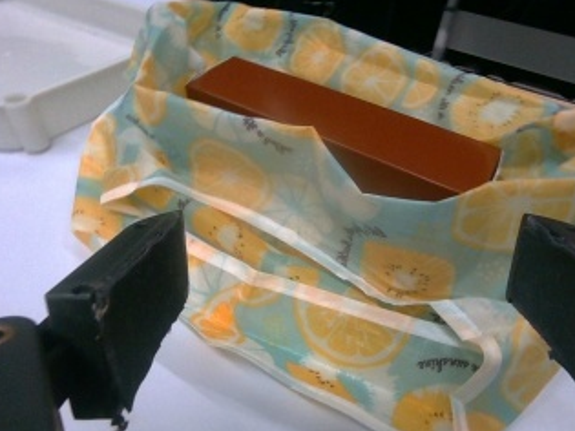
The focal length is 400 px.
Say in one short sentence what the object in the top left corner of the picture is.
It is part of a white plastic tray or bin.
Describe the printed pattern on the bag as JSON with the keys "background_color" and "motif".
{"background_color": "light blue-green", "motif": "yellow-orange fruit slices with dark lettering"}
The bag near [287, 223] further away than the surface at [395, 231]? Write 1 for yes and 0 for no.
1
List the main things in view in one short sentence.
A patterned bag with a reddish-brown box in it, a white plastic tray, a white surface and two dark gripper fingers are in view.
